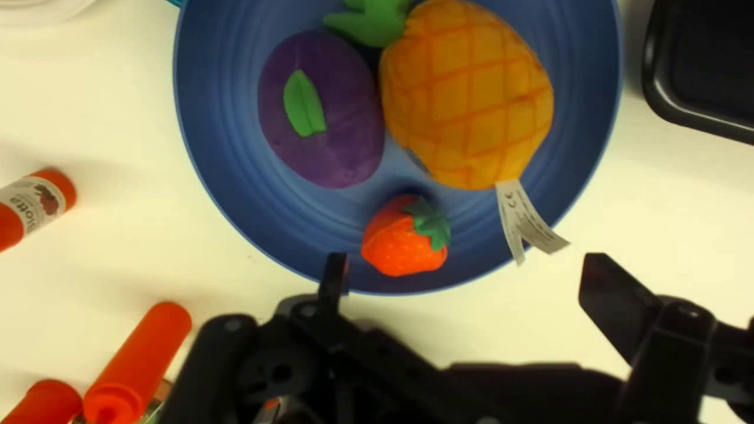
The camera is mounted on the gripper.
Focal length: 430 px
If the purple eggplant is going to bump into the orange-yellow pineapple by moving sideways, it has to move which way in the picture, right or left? right
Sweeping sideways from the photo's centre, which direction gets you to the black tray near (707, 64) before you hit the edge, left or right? right
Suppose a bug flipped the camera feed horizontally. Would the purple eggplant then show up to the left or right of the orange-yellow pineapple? right
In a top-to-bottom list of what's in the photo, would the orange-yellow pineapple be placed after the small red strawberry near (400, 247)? no
